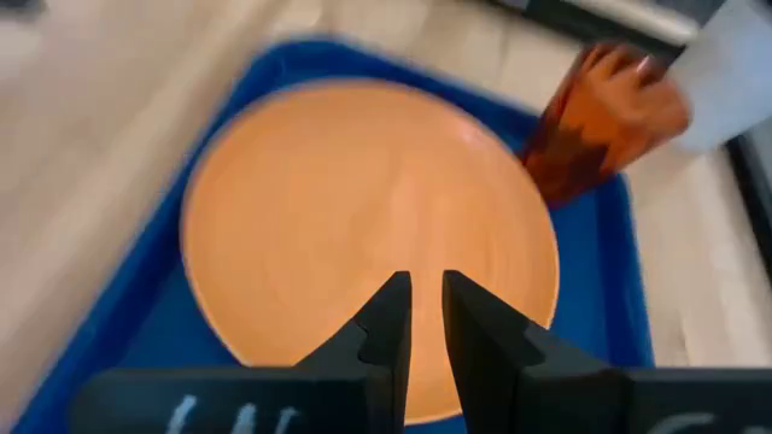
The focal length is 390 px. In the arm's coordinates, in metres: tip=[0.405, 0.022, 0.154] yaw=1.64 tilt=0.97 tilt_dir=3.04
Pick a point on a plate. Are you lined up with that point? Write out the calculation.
Plate: pixel (357, 185)
Going straight down, the gripper lands at: (344, 388)
Offset right in the picture ≈ -0.001 m
Offset up in the picture ≈ 0.138 m
Picture right, in the arm's axes = (cos(yaw), sin(yaw)) = (cos(1.64), sin(1.64)) = (-0.069, 0.998)
Picture up, in the arm's axes = (-sin(yaw), cos(yaw)) = (-0.998, -0.069)
Move = offset right × picture right + offset up × picture up = -0.001 × (-0.069, 0.998) + 0.138 × (-0.998, -0.069) = (-0.138, -0.011) m
New position = tip + move = (0.405, 0.022) + (-0.138, -0.011) = (0.267, 0.011) m
Length of the move = √((-0.138)² + (-0.011)²) = 0.138 m
Lined up (within 0.02 m)? 0.138 ≥ 0.02, so no
